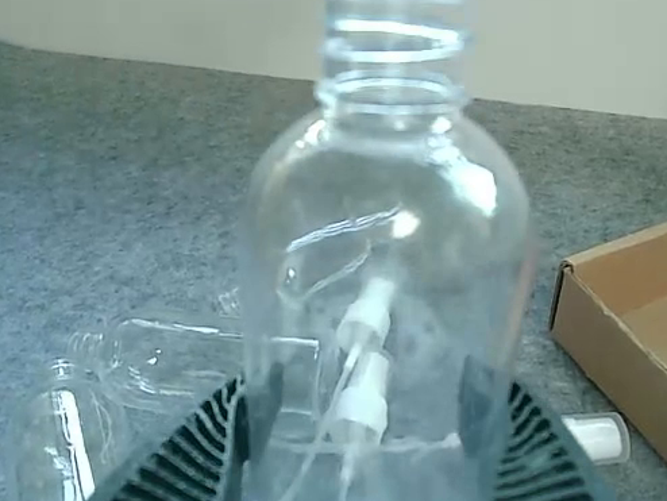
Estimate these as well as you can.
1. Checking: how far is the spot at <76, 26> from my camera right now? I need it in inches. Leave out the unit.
24.0
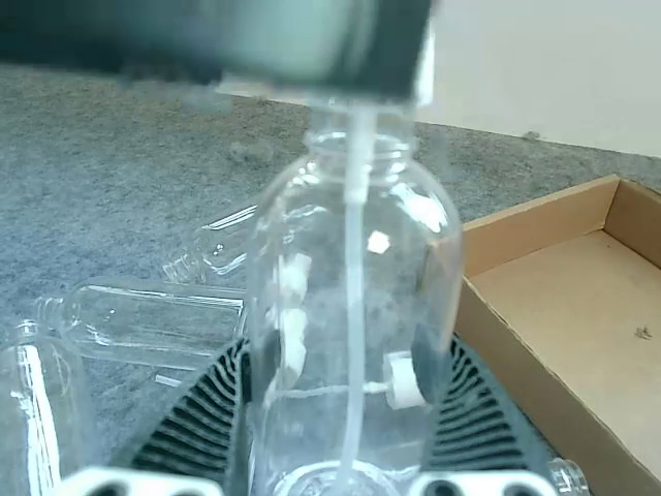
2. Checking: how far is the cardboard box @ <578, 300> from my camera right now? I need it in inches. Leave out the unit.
10.9
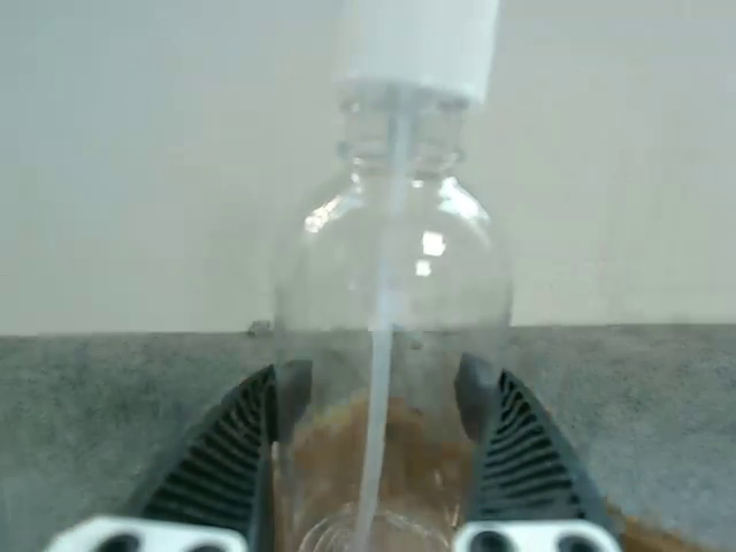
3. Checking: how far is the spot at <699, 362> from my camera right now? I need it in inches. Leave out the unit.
10.9
